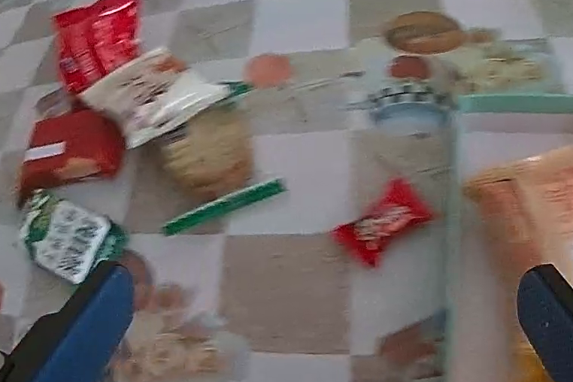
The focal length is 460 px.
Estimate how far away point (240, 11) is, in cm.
33.5
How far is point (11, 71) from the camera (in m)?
0.352
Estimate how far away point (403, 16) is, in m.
0.305
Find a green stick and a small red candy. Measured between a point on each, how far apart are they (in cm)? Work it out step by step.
Green stick: pixel (225, 207), depth ~ 23.6 cm
Small red candy: pixel (383, 222), depth ~ 21.1 cm
Gap across the image ~ 7.9 cm
Depth gap = 23.6 - 21.1 = 2.5 cm
Total distance = sqrt(gap across the image**2 + depth gap**2) = sqrt(7.9**2 + 2.5**2) = 8.3 cm
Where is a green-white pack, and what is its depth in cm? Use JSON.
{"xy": [70, 237], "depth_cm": 22.1}
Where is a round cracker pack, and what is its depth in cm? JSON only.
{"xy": [210, 153], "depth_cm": 24.2}
